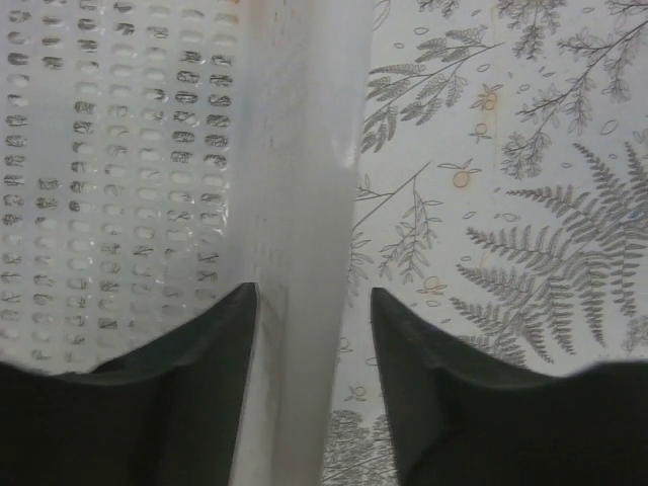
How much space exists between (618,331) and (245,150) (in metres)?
0.22

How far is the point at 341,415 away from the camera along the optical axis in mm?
213

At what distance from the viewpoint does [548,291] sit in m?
0.21

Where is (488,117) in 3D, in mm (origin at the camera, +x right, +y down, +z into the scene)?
(88, -66, 202)

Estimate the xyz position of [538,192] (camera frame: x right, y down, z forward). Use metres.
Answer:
(0.117, -0.028, 0.207)

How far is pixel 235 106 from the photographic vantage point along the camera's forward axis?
0.20 metres

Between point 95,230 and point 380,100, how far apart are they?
157 millimetres

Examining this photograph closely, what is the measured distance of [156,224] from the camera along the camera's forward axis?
0.654 ft

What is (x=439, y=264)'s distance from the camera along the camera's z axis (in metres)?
0.21

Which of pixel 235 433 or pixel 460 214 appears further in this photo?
pixel 460 214

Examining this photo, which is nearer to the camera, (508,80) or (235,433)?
(235,433)

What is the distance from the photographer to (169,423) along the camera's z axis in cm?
6.2

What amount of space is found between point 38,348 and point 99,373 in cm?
17.1

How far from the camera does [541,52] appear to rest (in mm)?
201

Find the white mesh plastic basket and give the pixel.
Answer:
(122, 152)

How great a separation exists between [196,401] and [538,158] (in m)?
0.20

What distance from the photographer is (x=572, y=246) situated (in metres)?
0.21
